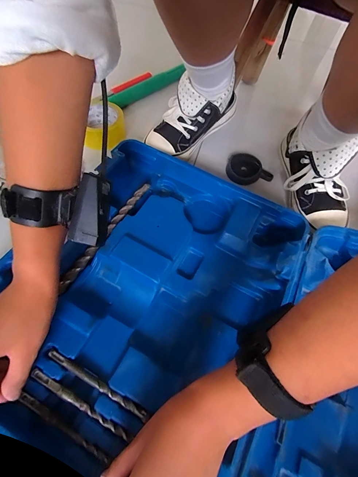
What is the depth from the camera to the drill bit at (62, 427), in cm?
26.2
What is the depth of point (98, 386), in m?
0.280
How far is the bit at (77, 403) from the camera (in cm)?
27.3
